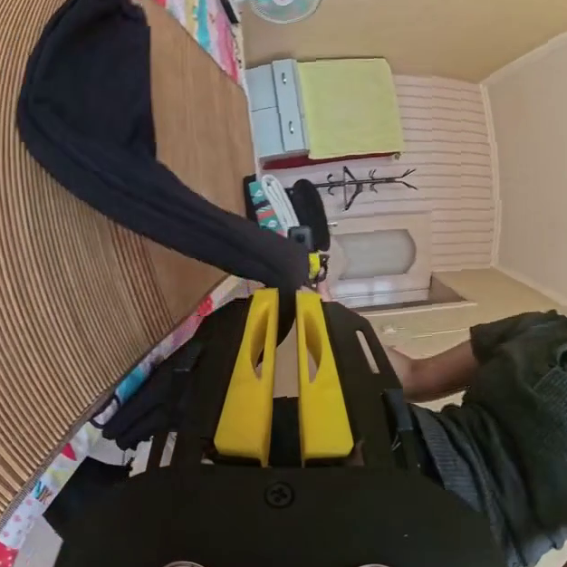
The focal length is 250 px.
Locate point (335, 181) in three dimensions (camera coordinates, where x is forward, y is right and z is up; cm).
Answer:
(213.1, 45.5, 90.5)

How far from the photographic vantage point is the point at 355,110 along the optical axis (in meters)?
1.748

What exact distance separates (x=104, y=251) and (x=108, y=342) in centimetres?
12.2

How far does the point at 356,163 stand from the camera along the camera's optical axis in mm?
2114

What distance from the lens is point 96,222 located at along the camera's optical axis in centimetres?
28.1

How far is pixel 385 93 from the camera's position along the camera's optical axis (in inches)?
66.98

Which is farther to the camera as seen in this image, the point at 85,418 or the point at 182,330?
the point at 182,330

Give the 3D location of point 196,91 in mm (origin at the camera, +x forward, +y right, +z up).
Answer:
(558, -240, 520)

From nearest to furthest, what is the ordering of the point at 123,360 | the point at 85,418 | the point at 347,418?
1. the point at 347,418
2. the point at 85,418
3. the point at 123,360

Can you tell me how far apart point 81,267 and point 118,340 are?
0.358ft

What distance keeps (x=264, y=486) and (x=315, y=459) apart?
0.018m

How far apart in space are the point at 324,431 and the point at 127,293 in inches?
14.28

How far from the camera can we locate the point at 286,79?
163.6 cm

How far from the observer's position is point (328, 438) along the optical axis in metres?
0.061

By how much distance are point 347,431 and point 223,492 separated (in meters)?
0.037

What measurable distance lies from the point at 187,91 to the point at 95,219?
0.461 m

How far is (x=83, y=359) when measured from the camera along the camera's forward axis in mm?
240

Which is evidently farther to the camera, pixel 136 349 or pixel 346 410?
pixel 136 349

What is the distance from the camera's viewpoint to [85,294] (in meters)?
0.258

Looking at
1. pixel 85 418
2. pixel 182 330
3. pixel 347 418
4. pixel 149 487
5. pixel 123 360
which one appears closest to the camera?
pixel 149 487

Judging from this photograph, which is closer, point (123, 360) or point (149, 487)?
point (149, 487)

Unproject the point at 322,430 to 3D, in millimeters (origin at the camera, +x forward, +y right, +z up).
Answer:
(63, 11, -41)

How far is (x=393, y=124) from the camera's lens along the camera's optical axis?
69.64 inches
